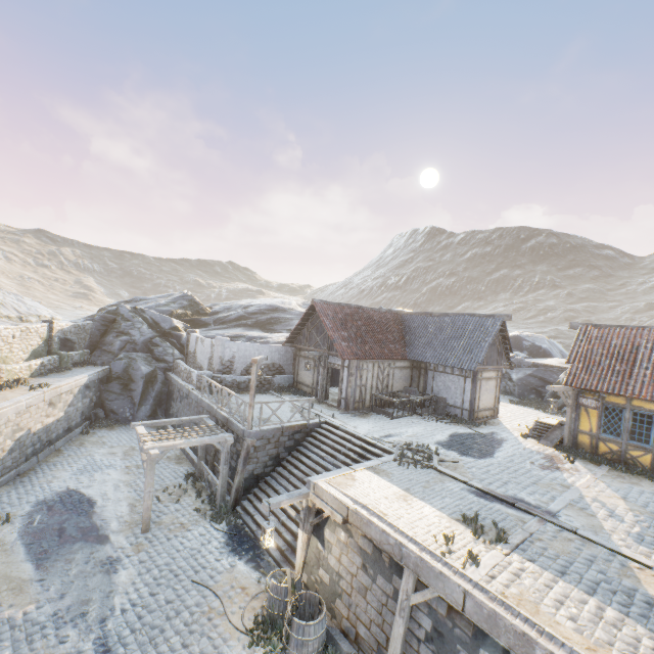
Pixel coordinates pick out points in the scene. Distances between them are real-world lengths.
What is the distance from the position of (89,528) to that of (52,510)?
2162mm

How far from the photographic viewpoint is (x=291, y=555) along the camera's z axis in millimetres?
10680

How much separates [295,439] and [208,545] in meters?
5.14

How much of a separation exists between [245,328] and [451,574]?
96.9ft

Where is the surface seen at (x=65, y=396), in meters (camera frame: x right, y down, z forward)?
(-14.46, 3.88, 18.11)

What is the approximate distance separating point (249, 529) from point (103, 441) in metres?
12.0

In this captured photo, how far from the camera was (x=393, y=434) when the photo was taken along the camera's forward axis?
14.7m

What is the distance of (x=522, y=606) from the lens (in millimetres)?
5855

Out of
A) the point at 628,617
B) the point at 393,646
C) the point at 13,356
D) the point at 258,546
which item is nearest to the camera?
the point at 628,617

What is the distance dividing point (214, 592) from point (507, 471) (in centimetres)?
1029

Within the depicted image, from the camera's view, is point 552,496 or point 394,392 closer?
point 552,496

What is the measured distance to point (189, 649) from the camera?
7.78m

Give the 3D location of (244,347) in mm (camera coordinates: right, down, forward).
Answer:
(-5240, 1334, 20828)

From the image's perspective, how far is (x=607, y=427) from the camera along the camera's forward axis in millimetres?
13609

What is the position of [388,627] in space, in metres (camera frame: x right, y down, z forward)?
(1.37, 6.67, 7.25)

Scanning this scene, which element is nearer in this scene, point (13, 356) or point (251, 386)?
point (251, 386)

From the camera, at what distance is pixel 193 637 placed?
26.5ft

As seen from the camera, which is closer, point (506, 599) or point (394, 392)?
point (506, 599)

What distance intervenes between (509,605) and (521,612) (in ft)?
0.63

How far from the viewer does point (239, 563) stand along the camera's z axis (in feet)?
34.8

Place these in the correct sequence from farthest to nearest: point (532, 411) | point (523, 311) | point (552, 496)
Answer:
point (523, 311) > point (532, 411) > point (552, 496)

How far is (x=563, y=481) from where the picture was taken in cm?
1132

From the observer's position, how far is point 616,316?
65.6m
